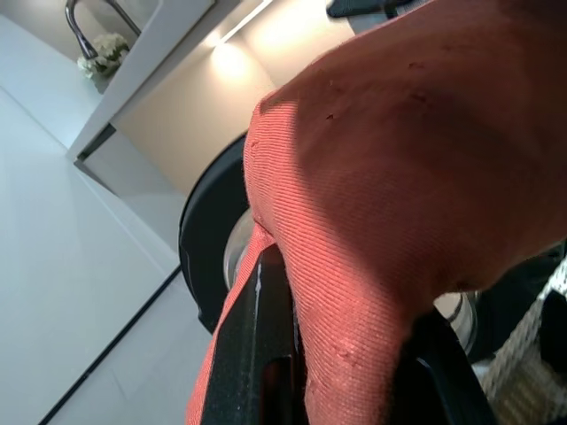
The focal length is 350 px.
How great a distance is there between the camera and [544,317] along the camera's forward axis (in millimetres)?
321

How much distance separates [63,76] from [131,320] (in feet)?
3.74

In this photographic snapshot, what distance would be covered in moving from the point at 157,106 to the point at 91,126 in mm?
191

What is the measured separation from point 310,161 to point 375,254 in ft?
0.09

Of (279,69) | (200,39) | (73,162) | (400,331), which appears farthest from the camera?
(73,162)

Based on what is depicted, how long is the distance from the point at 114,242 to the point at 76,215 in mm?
203

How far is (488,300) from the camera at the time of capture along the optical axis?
1.304 ft

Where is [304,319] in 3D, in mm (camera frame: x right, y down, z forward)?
(5, 24, 79)

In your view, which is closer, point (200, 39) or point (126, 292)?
point (200, 39)

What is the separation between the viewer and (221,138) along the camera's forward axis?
3.396 feet

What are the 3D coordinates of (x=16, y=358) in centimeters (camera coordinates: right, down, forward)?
(-109.8, 59.5, 141.6)

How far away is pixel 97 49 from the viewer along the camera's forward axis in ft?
4.44

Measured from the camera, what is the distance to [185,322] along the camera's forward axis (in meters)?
1.42

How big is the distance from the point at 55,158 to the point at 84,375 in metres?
0.98

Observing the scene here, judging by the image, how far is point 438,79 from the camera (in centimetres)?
8.5

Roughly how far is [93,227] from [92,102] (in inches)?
21.84

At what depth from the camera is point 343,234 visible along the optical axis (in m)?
0.07

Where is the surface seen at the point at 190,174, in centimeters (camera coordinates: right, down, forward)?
(-25.7, -11.2, 98.2)

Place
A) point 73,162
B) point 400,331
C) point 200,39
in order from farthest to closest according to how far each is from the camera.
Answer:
point 73,162
point 200,39
point 400,331

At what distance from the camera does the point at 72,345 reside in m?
1.54

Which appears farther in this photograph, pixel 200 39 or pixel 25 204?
pixel 25 204

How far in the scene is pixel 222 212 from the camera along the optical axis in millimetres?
366

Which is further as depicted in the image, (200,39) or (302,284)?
(200,39)
